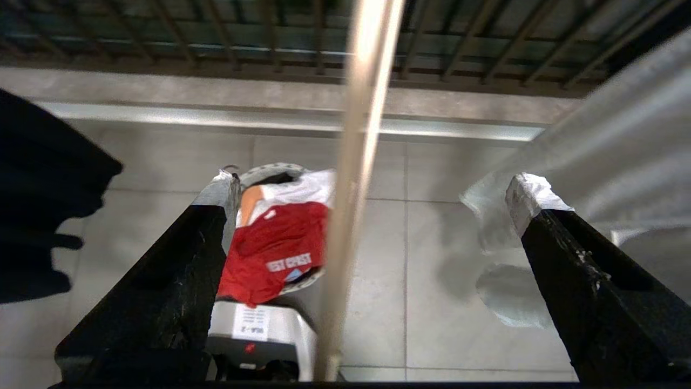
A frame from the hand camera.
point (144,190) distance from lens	50.8 inches
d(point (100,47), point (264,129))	21.2 inches
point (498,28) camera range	35.3 inches
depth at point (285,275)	36.3 inches
